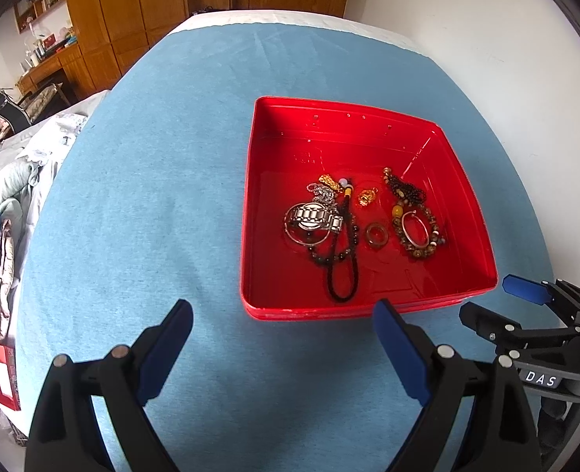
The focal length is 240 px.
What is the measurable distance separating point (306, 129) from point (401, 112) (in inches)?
8.80

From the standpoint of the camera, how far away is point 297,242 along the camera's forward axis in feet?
0.772

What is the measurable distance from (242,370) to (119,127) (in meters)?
0.399

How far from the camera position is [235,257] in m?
0.227

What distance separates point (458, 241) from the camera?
0.796 ft

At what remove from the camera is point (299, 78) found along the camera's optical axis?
377mm

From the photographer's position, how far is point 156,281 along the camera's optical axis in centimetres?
20.8

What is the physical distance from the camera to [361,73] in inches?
16.65

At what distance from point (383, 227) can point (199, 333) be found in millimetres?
217

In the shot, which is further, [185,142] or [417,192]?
[185,142]

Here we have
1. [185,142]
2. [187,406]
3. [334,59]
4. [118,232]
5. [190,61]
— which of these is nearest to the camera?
[187,406]

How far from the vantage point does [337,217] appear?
23.7 centimetres

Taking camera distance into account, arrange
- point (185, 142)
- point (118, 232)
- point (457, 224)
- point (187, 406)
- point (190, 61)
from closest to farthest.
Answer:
point (187, 406)
point (118, 232)
point (457, 224)
point (185, 142)
point (190, 61)

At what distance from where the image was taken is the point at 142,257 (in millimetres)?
216

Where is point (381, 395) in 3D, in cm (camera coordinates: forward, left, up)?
(18.2, -8.9, -15.2)

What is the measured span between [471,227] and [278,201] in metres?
0.225

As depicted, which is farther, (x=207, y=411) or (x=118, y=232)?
(x=118, y=232)

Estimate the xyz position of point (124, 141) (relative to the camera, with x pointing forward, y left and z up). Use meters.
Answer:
(0.284, 0.251, 0.146)

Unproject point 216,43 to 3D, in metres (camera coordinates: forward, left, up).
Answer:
(0.449, 0.183, 0.495)

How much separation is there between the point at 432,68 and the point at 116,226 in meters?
0.949

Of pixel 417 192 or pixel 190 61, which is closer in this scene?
pixel 417 192

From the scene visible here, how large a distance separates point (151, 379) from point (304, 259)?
18.3 cm

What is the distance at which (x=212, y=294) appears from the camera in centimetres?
21.0
